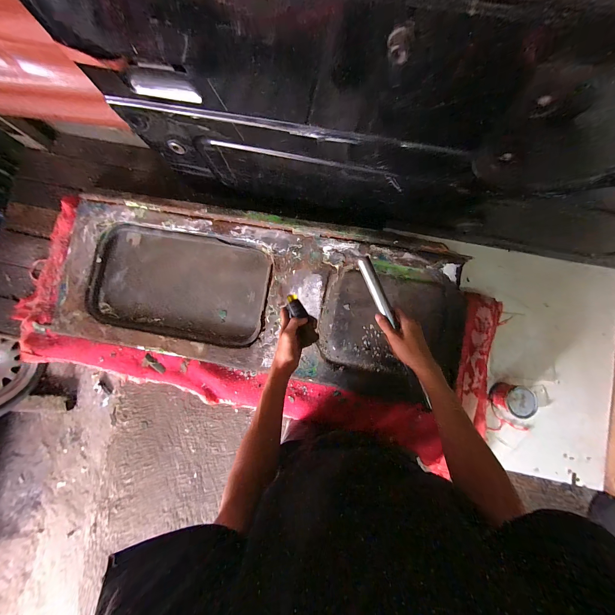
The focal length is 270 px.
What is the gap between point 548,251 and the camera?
2.288 ft

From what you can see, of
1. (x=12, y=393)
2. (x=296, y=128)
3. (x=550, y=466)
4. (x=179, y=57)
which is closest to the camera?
(x=179, y=57)

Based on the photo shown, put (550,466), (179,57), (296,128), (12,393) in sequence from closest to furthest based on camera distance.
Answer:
(179,57) → (296,128) → (550,466) → (12,393)

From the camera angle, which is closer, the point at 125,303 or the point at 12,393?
the point at 125,303

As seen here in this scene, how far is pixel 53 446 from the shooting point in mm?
1470

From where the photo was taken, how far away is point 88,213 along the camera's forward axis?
693mm

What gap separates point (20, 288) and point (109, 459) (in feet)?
3.212

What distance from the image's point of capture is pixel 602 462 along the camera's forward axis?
0.658 m

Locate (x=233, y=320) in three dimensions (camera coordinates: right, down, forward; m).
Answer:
(-0.186, 0.033, 0.678)

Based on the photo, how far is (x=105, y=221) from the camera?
69.7 centimetres

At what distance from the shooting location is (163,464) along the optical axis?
1.348 metres

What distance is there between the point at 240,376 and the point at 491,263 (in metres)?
0.713

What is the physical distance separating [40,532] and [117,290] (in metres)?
1.633

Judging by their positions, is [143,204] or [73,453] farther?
[73,453]

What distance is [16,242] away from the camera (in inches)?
30.15

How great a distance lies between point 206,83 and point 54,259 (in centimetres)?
68.8

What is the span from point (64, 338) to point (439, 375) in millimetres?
942

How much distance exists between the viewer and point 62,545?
1.418m

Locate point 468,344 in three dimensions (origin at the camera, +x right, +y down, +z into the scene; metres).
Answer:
(0.393, 0.091, 0.662)

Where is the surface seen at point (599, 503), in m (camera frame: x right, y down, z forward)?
(1.221, 0.819, 1.132)

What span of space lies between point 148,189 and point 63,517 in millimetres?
1787

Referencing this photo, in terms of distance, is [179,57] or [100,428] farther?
[100,428]

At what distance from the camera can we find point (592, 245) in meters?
0.662
